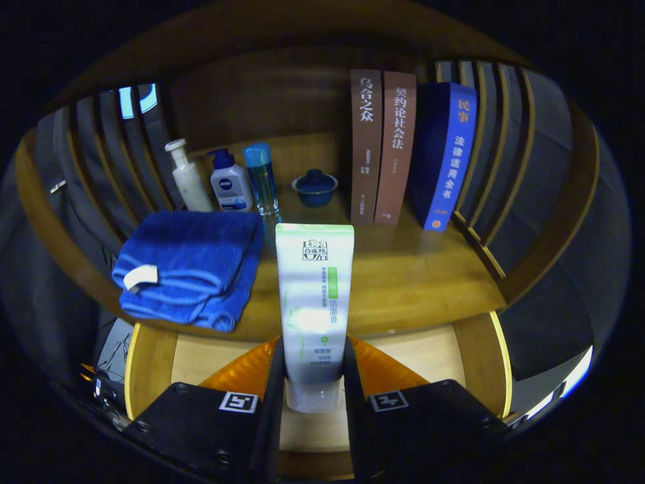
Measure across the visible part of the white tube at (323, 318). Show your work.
Actual span ≈ 3.6 cm
Opposite edges: (281, 318), (347, 318)
Span in pixels = 347 - 281 = 66 px
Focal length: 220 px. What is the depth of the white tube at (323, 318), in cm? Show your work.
Depth = focal length · actual span / span in pixels = 220 · 3.6 / 66 = 12.0 cm
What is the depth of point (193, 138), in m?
0.33
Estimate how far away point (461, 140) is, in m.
0.19
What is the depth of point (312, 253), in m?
0.11
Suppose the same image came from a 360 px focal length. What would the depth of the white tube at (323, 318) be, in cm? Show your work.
Depth = focal length · actual span / span in pixels = 360 · 3.6 / 66 = 19.6 cm
